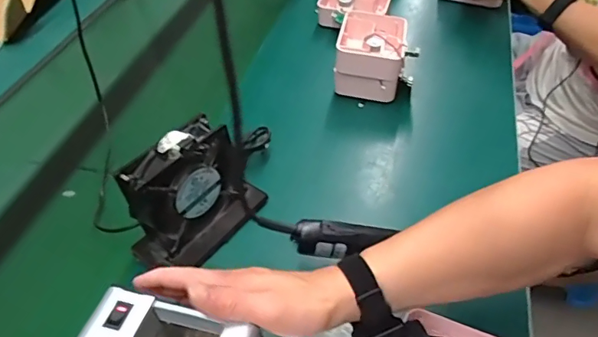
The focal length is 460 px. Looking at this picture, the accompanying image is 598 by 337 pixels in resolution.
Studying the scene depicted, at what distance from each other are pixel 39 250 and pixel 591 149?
955mm

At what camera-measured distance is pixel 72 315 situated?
0.675 meters

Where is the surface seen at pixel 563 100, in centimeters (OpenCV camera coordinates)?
(49.5, -12.7, 83.1)

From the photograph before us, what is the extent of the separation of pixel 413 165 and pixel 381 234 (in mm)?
369

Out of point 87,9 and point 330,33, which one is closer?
point 330,33

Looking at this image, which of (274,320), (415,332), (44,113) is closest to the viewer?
(274,320)

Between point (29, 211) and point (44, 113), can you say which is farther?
point (44, 113)

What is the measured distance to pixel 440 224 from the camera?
371mm

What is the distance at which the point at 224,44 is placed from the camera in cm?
29.6

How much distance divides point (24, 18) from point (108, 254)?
0.583m

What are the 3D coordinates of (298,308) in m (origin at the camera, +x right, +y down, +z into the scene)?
(0.000, 0.104, 0.344)

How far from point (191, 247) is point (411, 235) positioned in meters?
0.271

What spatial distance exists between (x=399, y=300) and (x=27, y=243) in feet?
1.827

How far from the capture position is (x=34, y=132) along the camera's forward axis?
791mm

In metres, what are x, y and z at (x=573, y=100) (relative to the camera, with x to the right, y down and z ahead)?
(0.510, -0.125, 0.822)

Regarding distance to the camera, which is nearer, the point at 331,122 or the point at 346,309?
the point at 346,309

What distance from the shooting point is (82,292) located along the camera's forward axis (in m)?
0.685

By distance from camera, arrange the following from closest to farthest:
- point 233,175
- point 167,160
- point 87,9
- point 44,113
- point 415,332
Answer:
point 415,332 < point 167,160 < point 233,175 < point 44,113 < point 87,9

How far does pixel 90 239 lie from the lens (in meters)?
0.702

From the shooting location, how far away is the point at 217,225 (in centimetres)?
56.1

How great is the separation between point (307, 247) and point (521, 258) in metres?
0.207

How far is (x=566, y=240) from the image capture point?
0.358 metres

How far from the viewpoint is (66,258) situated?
2.259ft
